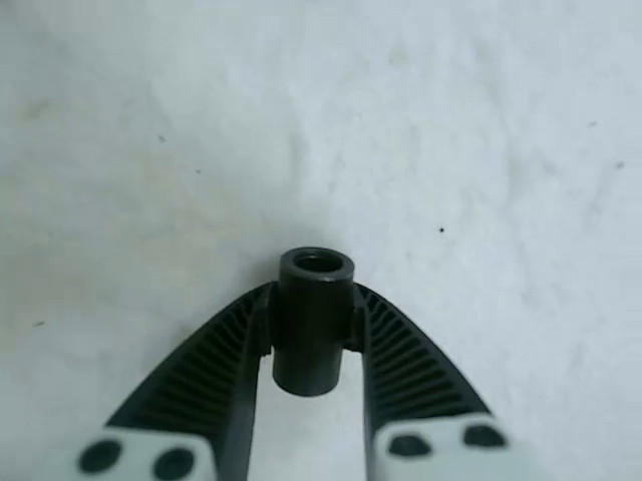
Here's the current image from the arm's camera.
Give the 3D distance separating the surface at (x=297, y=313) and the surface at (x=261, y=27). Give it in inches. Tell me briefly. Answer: The surface at (x=261, y=27) lies at a distance from the surface at (x=297, y=313) of about 3.0 in.
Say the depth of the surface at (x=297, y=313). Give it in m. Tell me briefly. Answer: Relative to the camera, the surface at (x=297, y=313) sits at a depth of 0.116 m.
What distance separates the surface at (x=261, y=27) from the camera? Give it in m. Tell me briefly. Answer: Looking through the camera, the surface at (x=261, y=27) is about 0.121 m away.
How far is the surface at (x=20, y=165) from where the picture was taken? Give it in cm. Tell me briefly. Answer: The surface at (x=20, y=165) sits 12.4 cm from the camera.
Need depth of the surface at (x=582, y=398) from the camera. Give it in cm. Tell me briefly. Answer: The distance between the lens and the surface at (x=582, y=398) is 16.0 cm.
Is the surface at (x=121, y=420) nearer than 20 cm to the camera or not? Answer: yes
